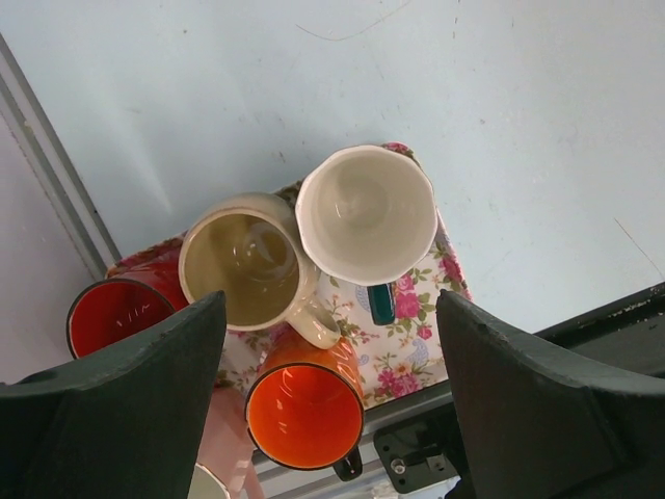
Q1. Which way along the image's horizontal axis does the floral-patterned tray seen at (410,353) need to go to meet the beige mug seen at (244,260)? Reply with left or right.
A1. Left

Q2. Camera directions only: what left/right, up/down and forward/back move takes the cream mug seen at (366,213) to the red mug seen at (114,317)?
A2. Left 8.0 inches; down 3.3 inches; back 0.4 inches

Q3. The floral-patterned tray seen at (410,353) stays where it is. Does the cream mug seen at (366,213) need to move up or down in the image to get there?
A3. Down

